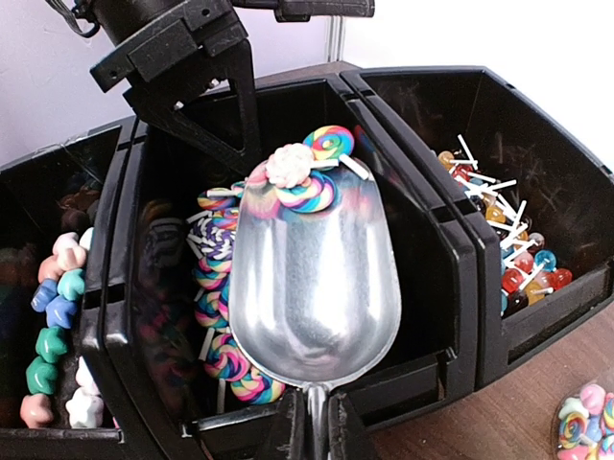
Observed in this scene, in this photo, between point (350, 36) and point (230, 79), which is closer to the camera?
point (230, 79)

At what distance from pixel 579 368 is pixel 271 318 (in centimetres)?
27.1

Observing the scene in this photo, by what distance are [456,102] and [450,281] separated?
0.17 metres

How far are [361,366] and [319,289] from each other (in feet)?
0.11

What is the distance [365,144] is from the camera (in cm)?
14.6

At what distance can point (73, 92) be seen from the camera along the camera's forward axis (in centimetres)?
35.8

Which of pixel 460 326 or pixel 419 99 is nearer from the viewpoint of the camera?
pixel 460 326

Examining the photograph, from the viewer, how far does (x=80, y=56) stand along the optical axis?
0.34m

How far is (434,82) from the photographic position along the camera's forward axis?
0.645ft

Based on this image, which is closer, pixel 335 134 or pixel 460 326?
pixel 460 326

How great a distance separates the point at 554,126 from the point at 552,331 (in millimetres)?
120

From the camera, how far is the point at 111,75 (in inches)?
4.18

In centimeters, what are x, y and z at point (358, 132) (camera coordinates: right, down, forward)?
(2.2, -4.6, 15.1)

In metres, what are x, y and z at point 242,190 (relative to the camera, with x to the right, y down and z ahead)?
(-0.043, -0.023, 0.197)

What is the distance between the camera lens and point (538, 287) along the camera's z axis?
0.15 m

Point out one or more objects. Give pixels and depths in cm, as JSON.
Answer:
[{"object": "metal scoop", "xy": [312, 278], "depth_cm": 11.6}, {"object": "swirl lollipop", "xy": [321, 154], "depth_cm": 14.2}]

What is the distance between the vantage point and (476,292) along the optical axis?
0.330ft

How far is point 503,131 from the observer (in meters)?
0.20
